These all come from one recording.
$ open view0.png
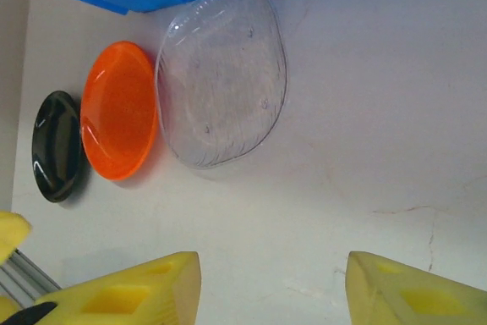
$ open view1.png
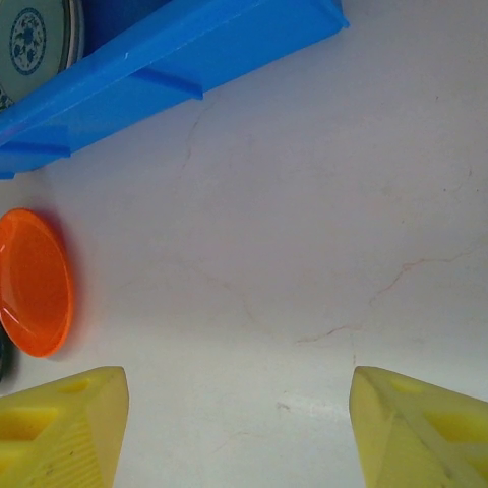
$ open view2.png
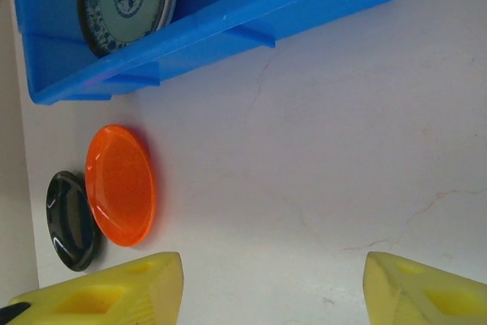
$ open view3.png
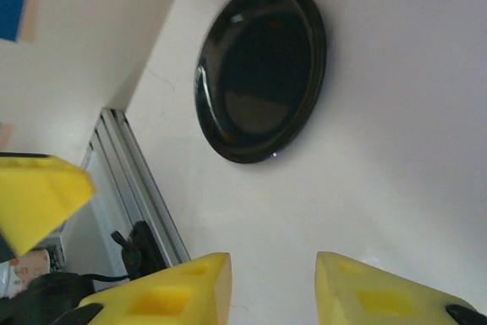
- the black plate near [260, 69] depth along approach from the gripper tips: 0.205 m
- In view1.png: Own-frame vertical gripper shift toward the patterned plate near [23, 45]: Up
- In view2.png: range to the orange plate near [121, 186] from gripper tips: 0.375 m
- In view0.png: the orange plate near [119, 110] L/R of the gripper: Left
